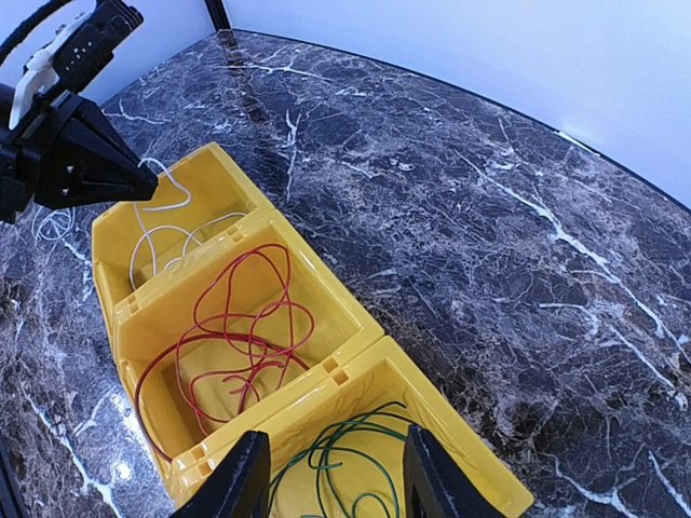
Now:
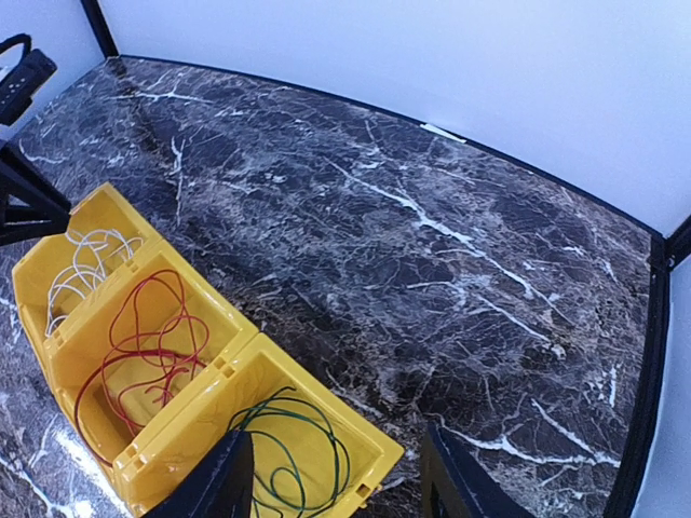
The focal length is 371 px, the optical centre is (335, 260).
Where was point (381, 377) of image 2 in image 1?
[500, 404]
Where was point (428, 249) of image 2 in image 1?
[563, 267]
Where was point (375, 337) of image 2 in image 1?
[499, 357]
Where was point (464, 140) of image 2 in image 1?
[598, 154]
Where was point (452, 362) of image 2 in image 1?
[578, 397]
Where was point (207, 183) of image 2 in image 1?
[324, 161]
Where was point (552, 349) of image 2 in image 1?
[675, 397]
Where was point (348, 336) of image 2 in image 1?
[470, 352]
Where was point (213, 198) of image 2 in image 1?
[330, 177]
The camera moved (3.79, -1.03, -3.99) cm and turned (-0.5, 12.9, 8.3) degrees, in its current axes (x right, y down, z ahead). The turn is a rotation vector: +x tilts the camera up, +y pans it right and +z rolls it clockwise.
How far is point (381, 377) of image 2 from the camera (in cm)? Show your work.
Match in image 1: (500, 404)
Lens distortion: too large to triangulate
Depth ≈ 29.4 cm
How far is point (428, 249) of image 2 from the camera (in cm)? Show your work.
Match in image 1: (563, 267)
Lens distortion: too large to triangulate
Depth ≈ 35.7 cm
